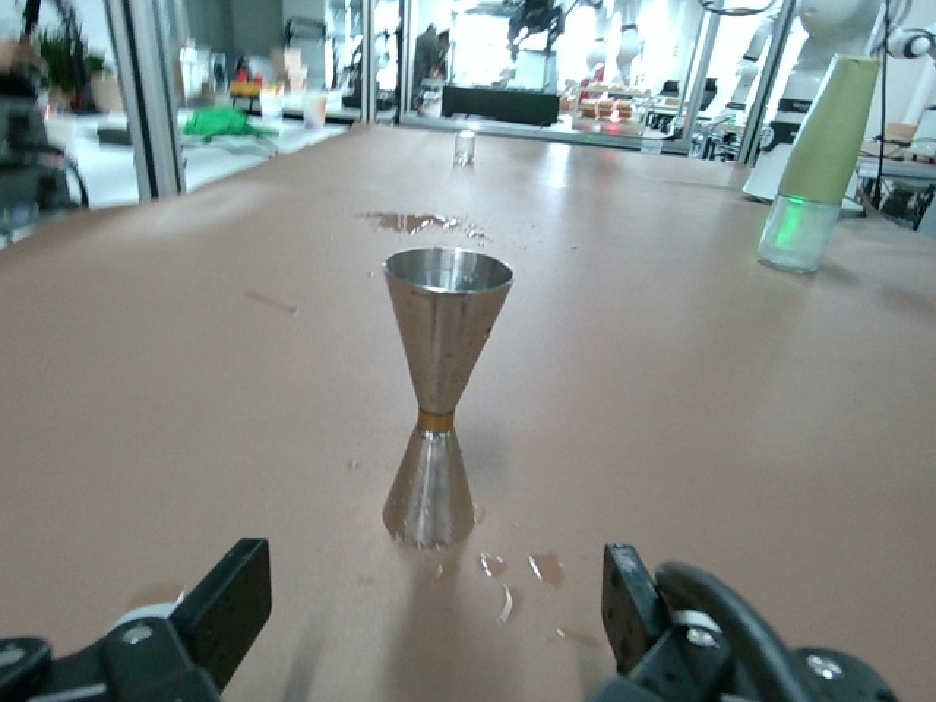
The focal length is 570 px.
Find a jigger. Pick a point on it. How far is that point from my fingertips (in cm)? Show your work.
Where the fingertips would meet: at (436, 571), depth ≈ 16.4 cm
Jigger: at (442, 397), depth ≈ 21.9 cm
Forward = object depth - fingertip depth = 21.9 - 16.4 = 5.5 cm
Right of the fingertips ≈ -0.1 cm
Down from the fingertips ≈ -4.7 cm
Distance = √(forward² + right² + down²) = √(5.5² + (-0.1)² + (-4.7)²) = 7.2 cm
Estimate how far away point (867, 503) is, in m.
0.297
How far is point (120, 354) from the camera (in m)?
0.362
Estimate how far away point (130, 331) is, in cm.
39.2
